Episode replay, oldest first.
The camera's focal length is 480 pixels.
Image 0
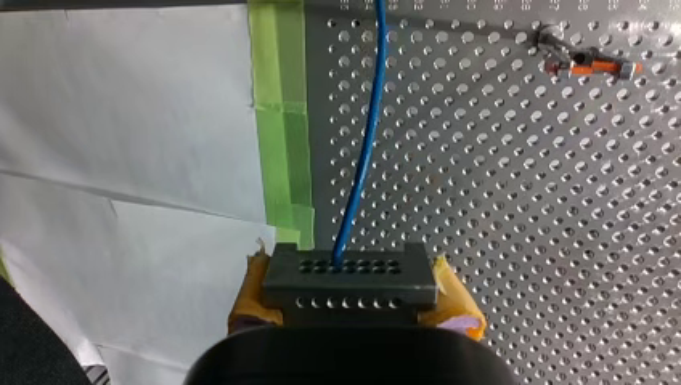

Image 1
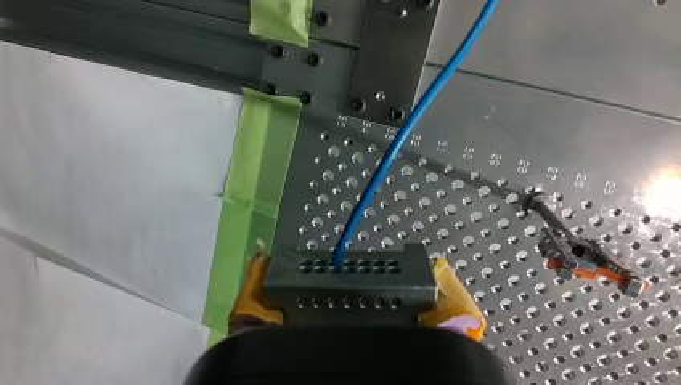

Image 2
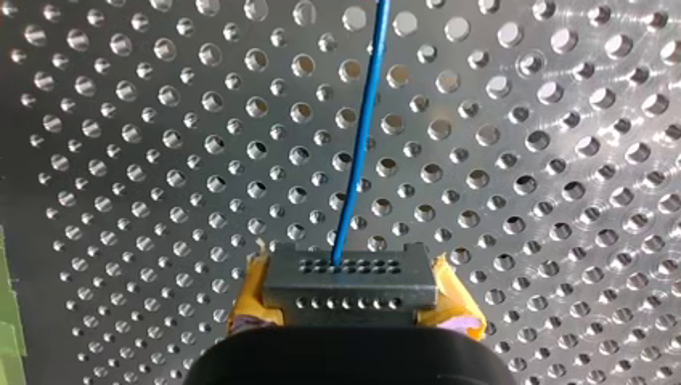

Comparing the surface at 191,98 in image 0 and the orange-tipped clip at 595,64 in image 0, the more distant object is the surface at 191,98 in image 0.
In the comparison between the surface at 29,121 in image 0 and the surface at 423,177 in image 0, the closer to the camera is the surface at 423,177 in image 0.
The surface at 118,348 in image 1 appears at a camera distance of 47.6 centimetres.
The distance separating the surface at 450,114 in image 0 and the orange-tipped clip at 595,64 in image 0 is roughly 18.5 centimetres.
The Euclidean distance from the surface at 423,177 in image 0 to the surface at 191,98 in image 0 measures 23.1 centimetres.
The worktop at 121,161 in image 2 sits 23.5 centimetres from the camera.
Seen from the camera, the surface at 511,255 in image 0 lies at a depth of 44.6 centimetres.
